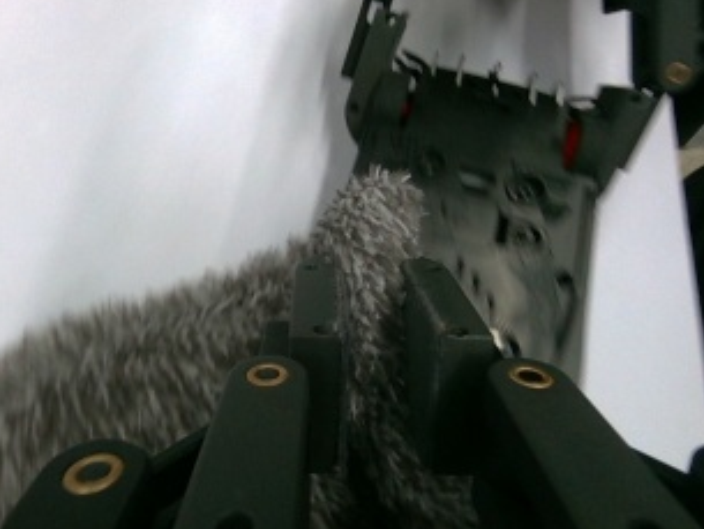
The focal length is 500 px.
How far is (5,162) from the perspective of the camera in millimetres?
155

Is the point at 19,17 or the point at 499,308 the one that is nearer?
the point at 499,308

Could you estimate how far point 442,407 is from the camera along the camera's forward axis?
0.251ft

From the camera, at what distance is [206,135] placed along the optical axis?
0.552 feet

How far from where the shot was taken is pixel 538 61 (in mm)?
200

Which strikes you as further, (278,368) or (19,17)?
(19,17)

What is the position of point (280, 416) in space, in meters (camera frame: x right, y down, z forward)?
(-0.009, 0.019, 0.061)

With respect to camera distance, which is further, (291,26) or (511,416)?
(291,26)

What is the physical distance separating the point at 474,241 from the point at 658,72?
7.9 cm

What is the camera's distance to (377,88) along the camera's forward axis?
0.481 ft

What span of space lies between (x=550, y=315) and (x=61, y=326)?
0.13 m

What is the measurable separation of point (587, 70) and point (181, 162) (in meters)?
0.16

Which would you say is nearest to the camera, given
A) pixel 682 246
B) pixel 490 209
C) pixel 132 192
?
pixel 490 209

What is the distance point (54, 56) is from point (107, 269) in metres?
0.08

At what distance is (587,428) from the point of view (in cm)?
6.1

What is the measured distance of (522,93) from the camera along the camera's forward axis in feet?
0.48

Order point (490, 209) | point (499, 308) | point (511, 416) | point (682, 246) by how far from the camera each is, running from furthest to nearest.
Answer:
point (682, 246), point (490, 209), point (499, 308), point (511, 416)

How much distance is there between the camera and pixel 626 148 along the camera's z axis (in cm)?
14.7

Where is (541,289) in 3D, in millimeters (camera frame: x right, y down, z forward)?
(39, 5, 107)

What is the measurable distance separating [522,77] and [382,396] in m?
0.15

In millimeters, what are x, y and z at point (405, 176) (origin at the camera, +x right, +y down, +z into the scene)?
(13, -21, 121)

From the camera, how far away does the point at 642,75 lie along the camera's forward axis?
0.475 ft

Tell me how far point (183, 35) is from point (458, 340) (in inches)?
6.42
